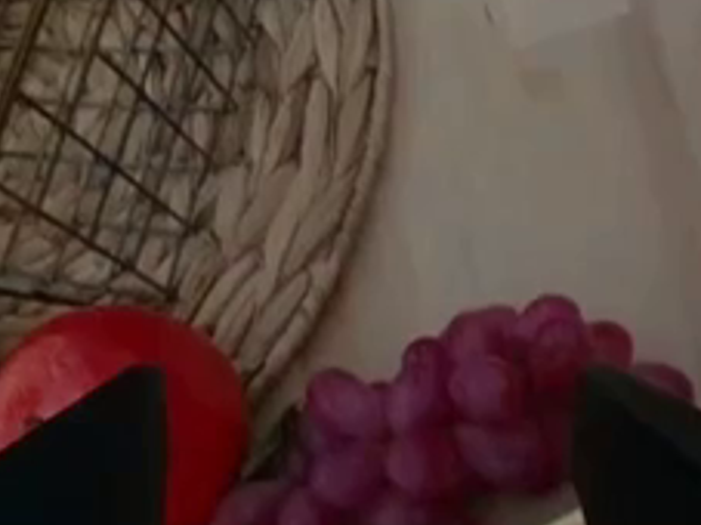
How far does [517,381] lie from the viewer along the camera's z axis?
26.6 centimetres

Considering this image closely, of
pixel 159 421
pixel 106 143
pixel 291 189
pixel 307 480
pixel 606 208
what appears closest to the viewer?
pixel 159 421

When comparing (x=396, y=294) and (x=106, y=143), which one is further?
(x=106, y=143)

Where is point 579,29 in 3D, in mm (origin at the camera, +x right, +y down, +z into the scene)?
(77, -80, 345)

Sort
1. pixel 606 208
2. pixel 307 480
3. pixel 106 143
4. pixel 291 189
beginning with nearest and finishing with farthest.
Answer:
pixel 307 480
pixel 606 208
pixel 291 189
pixel 106 143

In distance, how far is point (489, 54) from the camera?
13.99 inches

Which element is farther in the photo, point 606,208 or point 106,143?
point 106,143

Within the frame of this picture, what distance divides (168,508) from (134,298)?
109 mm

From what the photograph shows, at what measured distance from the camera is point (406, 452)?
265mm

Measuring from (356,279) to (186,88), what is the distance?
110mm

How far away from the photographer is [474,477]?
27.0 centimetres

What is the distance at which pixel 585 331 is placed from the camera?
0.28 metres

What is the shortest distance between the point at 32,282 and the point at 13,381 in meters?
0.11

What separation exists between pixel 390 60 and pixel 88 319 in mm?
149

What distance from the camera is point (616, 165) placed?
322mm

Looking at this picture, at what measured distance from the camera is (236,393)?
30.7cm

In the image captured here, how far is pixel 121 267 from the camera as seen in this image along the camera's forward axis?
1.201 feet

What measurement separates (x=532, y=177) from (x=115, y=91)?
0.586 feet

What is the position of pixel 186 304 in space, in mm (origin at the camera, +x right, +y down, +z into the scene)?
(-60, 15, 359)

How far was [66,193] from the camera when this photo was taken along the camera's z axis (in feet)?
1.32

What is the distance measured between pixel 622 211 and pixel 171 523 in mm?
166

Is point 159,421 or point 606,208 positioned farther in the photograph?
point 606,208

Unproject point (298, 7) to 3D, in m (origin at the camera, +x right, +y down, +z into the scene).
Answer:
(-0.021, -0.098, 0.383)
